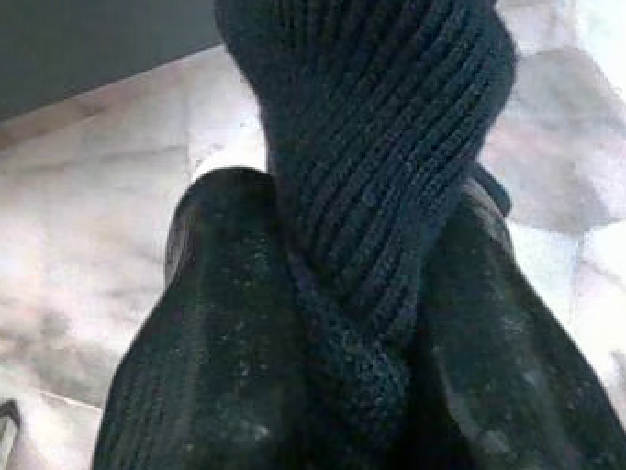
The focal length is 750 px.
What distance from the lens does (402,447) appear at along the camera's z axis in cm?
6.7

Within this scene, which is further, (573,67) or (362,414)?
(573,67)

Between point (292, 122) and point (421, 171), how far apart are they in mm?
13

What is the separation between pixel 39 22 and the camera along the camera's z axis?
59.7 cm

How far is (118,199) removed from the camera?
89.9 cm

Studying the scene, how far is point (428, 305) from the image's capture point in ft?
0.216

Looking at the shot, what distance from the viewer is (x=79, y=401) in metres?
0.816

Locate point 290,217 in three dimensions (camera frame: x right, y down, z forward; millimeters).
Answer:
(-2, -2, 68)

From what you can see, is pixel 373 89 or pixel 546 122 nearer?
pixel 373 89

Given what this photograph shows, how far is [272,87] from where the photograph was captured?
71 mm

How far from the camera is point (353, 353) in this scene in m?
0.064

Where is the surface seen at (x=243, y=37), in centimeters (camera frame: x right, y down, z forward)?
(-0.7, -2.0, 7.3)

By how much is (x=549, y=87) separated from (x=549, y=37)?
80 millimetres

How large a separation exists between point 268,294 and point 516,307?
0.069 ft

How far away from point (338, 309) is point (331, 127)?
1.6 centimetres

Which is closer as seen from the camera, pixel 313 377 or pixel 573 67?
pixel 313 377

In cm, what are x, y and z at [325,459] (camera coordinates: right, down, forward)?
(0.1, 1.9, 6.6)

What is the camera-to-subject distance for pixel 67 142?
0.928 m

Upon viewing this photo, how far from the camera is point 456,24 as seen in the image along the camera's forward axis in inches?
2.50
